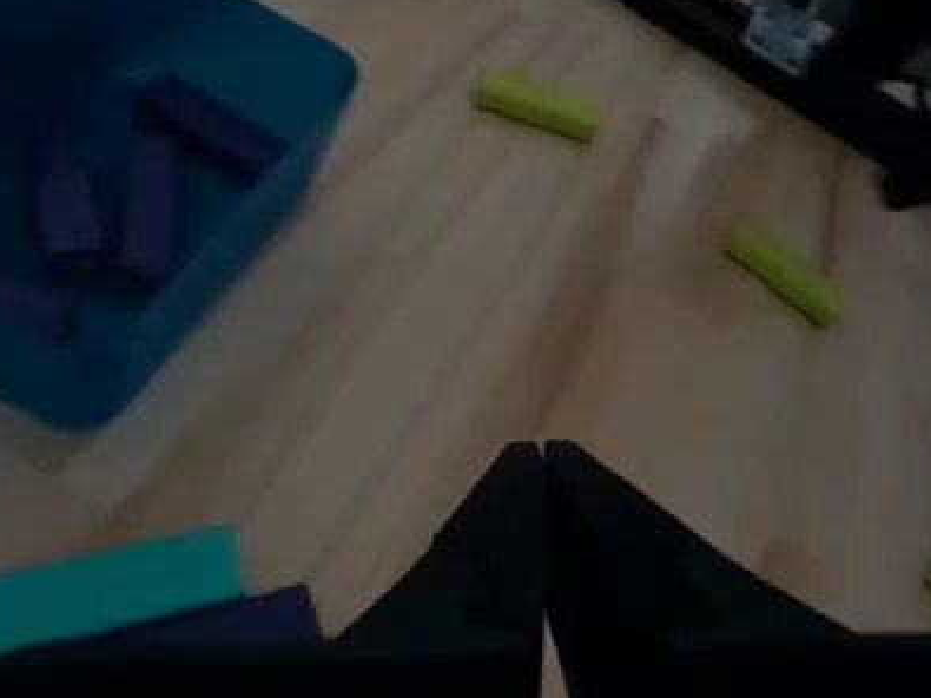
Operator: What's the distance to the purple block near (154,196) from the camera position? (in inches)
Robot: about 12.3 inches
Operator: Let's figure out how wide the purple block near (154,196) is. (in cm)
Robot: about 2.2 centimeters
